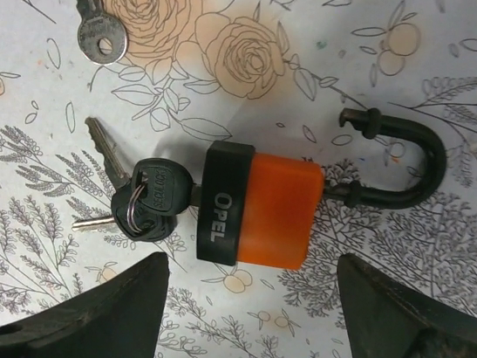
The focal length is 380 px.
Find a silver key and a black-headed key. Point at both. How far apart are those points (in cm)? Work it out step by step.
Silver key: at (100, 26), depth ≈ 13.7 cm
Black-headed key: at (165, 176), depth ≈ 14.2 cm
Offset in the image plane ≈ 5.9 cm
Depth offset = 14.2 − 13.7 = 0.5 cm
Straight-line distance = √(offset in the image plane² + depth offset²) = √(5.9² + 0.5²) = 5.9 cm
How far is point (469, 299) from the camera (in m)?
0.16
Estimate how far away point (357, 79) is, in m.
0.13
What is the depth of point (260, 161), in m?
0.13
